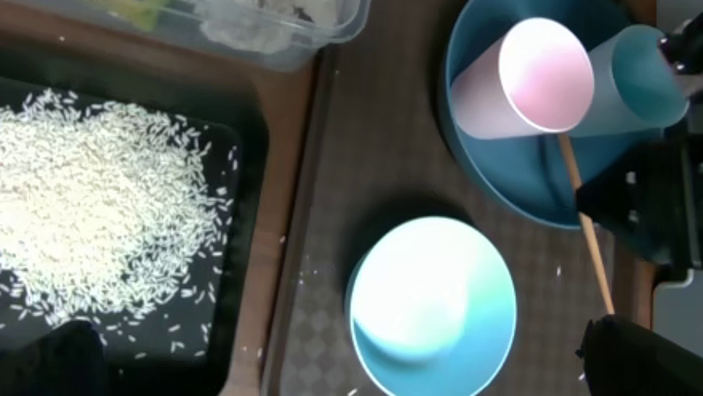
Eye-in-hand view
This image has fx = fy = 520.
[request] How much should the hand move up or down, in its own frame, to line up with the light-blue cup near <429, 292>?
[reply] Down 17.6 cm
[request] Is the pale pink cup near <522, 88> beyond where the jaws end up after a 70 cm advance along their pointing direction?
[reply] No
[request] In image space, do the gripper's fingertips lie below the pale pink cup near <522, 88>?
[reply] Yes
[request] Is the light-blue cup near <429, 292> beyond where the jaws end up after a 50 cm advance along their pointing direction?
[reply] No
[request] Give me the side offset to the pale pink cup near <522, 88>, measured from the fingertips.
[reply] Right 12.3 cm
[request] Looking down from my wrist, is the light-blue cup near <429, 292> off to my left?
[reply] No
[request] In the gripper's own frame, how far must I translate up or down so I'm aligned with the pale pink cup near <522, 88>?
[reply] Down 3.7 cm
